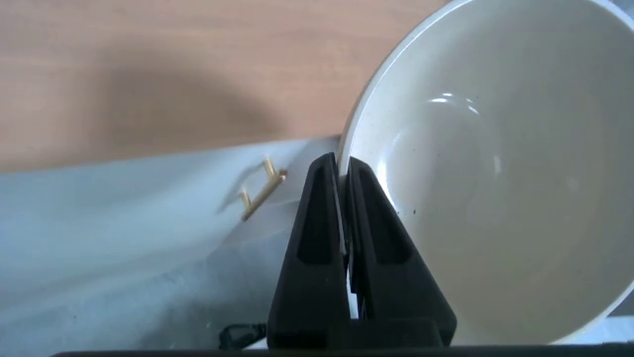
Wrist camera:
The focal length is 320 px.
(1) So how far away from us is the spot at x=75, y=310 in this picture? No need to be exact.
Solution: 742 millimetres
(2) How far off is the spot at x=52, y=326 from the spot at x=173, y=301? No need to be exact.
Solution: 251 millimetres
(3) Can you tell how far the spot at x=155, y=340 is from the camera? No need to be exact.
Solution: 794 millimetres
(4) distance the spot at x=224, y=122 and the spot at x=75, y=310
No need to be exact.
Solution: 799 millimetres
